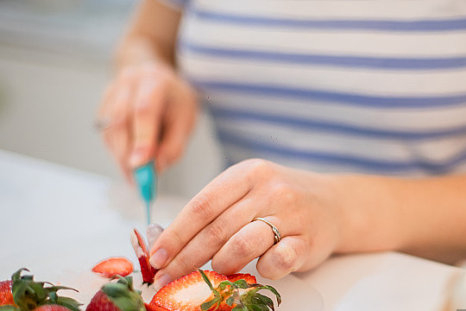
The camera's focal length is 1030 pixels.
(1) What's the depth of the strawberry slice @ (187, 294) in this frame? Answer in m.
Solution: The depth is 0.711 m.
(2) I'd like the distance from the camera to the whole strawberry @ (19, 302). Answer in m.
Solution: Approximately 0.668 m.
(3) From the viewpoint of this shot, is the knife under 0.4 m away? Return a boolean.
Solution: false
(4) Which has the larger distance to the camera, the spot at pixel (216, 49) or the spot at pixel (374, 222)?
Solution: That would be the spot at pixel (216, 49).
